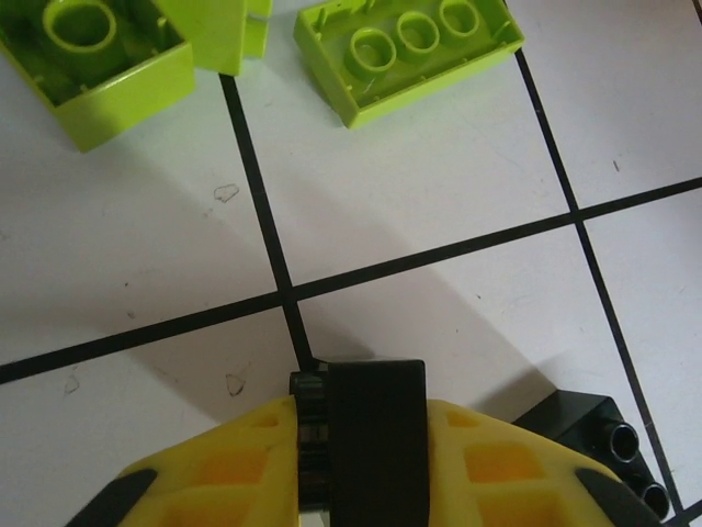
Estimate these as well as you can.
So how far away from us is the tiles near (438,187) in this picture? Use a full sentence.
The camera is separated from the tiles near (438,187) by 130 millimetres.
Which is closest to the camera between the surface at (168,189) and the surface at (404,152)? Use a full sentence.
Between the surface at (168,189) and the surface at (404,152), the one closer to the camera is the surface at (168,189).
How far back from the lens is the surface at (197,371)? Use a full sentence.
In camera coordinates, the surface at (197,371) has a depth of 103 millimetres.
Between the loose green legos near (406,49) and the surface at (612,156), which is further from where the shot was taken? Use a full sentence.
Between the surface at (612,156) and the loose green legos near (406,49), the object deeper in the scene is the surface at (612,156).
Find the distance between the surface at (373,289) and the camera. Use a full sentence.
The image puts the surface at (373,289) at a depth of 119 millimetres.
